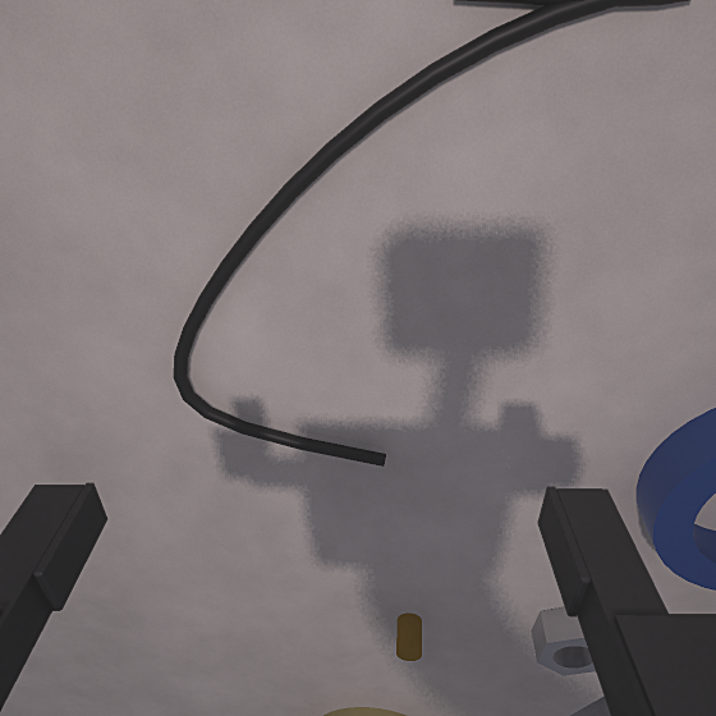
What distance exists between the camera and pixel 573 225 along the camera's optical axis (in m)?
0.200

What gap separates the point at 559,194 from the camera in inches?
7.66

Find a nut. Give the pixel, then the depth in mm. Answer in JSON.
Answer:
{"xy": [558, 636], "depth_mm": 317}

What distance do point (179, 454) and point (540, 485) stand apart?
0.188m

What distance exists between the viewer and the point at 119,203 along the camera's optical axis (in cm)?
21.2

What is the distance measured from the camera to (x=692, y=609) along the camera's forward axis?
1.046 feet

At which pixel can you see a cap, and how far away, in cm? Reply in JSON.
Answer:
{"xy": [409, 637], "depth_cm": 33.5}

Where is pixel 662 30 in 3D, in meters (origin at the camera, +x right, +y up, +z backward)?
(0.093, 0.100, -0.165)

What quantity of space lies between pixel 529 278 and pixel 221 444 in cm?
17.1

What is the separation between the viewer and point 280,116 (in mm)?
189

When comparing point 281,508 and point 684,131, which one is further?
point 281,508

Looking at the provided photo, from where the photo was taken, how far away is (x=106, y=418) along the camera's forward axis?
27.7cm

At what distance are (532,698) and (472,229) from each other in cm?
36.1

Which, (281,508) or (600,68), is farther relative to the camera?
(281,508)

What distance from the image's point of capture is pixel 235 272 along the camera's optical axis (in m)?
0.224

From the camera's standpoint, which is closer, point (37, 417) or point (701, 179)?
point (701, 179)

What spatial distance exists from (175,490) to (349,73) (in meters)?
0.232

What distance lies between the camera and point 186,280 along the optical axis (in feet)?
0.749

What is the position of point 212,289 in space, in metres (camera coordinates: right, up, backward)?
(-0.060, 0.028, -0.222)
